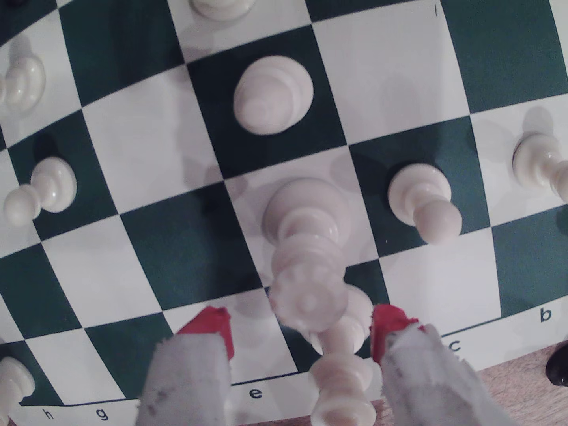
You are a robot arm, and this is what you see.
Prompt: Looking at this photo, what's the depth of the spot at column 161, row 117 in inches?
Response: 5.2

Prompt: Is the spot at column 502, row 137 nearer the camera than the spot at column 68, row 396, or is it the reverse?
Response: spot at column 502, row 137

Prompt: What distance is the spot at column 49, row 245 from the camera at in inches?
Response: 5.8

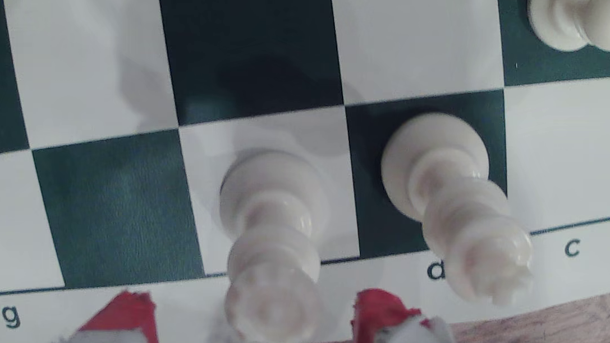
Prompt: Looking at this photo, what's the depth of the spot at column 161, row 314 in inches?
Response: 6.4

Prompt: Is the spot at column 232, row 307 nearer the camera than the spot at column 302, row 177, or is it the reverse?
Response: spot at column 232, row 307

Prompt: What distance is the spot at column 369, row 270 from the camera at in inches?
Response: 6.3

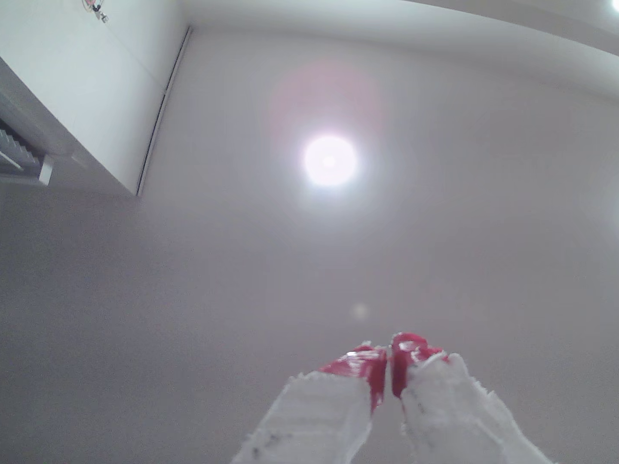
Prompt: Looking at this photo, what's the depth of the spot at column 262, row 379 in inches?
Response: 32.4

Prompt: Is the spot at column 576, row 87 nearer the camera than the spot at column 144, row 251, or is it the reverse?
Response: spot at column 144, row 251

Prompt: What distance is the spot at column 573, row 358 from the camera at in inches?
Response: 33.2

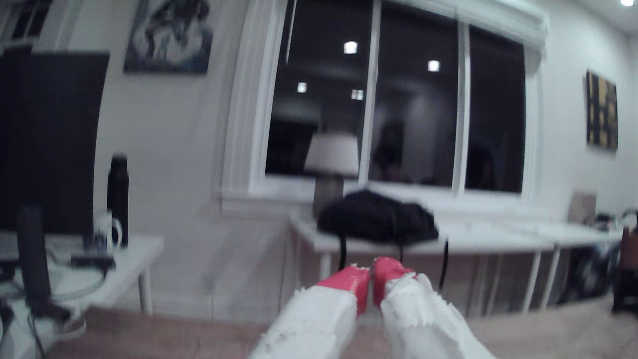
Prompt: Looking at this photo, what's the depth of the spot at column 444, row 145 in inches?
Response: 76.5

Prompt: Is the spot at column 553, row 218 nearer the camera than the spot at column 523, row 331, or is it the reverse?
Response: spot at column 523, row 331

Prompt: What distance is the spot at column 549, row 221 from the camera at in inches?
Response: 83.9

